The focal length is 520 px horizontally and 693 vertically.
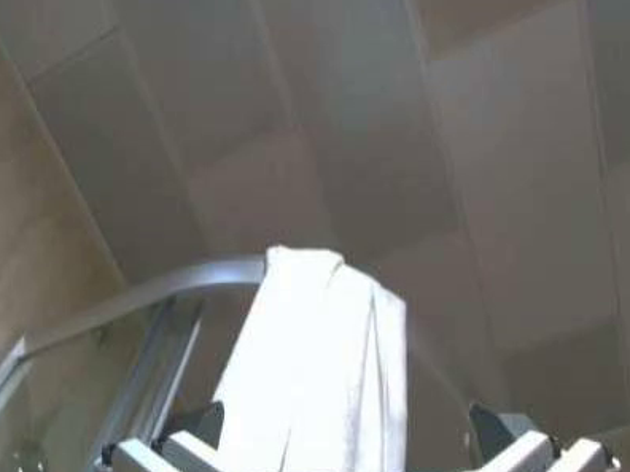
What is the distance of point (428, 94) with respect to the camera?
42.89 inches

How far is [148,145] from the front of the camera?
4.016 feet

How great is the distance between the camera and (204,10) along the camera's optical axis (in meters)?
1.089

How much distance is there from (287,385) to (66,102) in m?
0.892

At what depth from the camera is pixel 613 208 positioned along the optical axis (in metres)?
1.123

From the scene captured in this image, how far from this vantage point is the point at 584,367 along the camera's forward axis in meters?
1.283

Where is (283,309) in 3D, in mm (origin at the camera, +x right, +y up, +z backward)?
(-43, -76, -724)

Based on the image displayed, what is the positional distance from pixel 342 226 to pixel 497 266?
0.370 metres

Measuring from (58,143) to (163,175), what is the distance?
0.263m

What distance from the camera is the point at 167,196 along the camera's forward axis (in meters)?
1.270

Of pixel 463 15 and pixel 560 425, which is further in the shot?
pixel 560 425

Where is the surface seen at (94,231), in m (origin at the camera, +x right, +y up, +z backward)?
(-0.562, 0.009, -1.328)

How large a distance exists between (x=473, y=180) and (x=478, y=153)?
4.8 centimetres

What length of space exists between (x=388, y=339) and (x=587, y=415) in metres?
0.847

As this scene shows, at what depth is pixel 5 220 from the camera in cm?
110.3

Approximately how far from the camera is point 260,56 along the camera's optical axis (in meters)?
1.109

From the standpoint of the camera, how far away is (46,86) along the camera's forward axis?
3.956 feet

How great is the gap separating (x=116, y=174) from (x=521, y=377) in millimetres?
1086

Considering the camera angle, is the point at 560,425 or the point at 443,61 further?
the point at 560,425

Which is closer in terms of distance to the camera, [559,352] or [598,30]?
[598,30]

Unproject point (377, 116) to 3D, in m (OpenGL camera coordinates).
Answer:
(0.136, 0.193, -1.122)
